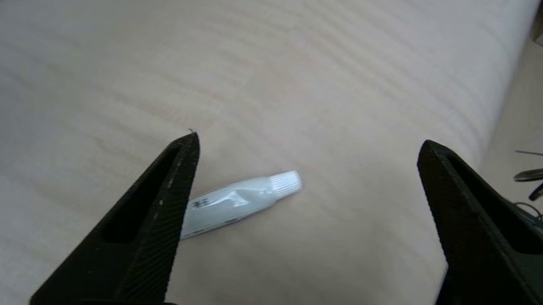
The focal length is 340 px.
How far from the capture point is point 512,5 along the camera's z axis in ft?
0.697

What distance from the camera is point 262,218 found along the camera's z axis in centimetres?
13.8

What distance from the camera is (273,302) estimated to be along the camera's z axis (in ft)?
0.411

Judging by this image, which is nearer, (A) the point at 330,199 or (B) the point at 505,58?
(A) the point at 330,199

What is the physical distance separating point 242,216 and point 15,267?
0.081 meters

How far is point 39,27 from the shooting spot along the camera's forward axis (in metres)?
0.166

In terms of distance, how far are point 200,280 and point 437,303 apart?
0.102 meters

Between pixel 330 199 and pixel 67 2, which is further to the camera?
pixel 67 2

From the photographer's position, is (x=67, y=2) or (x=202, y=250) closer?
(x=202, y=250)

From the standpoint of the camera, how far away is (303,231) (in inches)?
5.42

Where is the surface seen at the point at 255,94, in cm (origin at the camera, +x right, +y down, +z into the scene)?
(-0.8, -2.8, 16.1)

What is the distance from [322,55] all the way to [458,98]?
76 mm

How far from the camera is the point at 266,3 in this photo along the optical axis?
184mm

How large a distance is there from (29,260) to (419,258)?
0.152 m

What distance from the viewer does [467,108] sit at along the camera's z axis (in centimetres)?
17.5

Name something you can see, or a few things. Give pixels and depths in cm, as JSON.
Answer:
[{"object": "ribbed cap", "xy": [286, 182], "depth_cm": 14.1}]

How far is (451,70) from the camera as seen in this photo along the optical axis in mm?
182

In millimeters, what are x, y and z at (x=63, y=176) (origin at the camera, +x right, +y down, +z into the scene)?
(-83, 10, 137)
